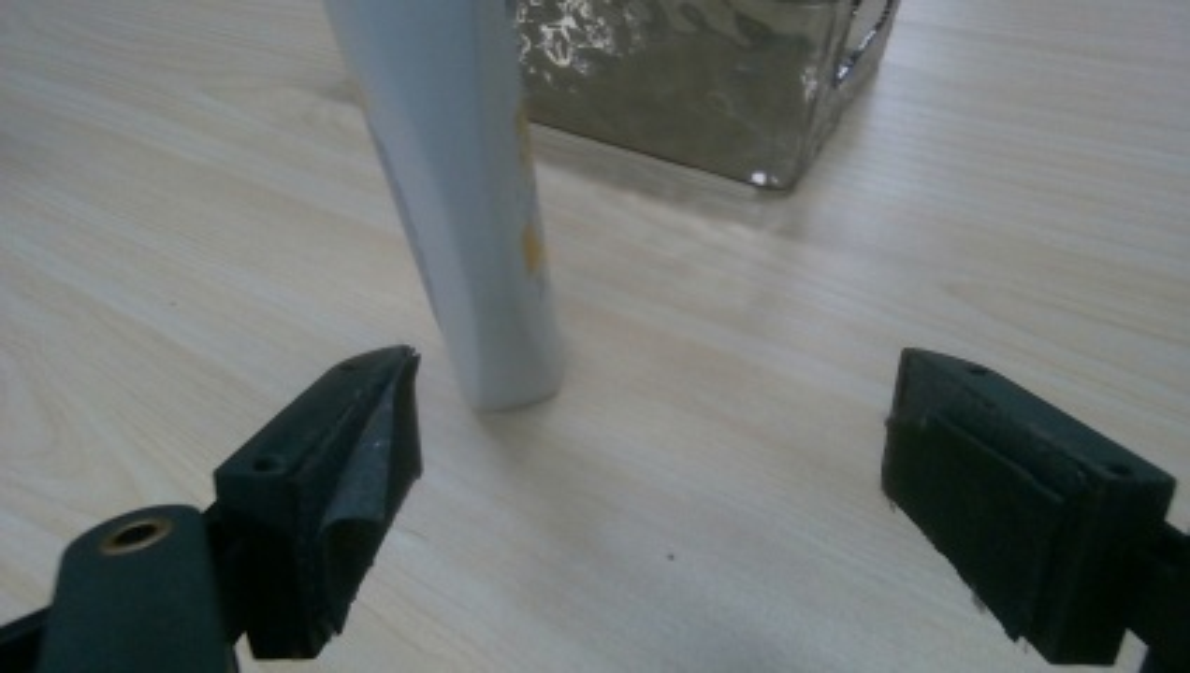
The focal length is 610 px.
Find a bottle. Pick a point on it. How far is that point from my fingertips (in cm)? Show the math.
Where the fingertips would meet: pixel (642, 371), depth ~ 11.2 cm
Bottle: pixel (428, 49), depth ~ 10.5 cm
Forward = object depth - fingertip depth = 10.5 - 11.2 = -0.7 cm
Right of the fingertips ~ -3.8 cm
Down from the fingertips ~ -5.6 cm
Straight-line distance = sqrt(forward**2 + right**2 + down**2) = sqrt((-0.7)**2 + (-3.8)**2 + (-5.6)**2) = 6.8 cm
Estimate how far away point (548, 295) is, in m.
0.163
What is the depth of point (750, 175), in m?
0.247
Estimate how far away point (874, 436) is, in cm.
17.6
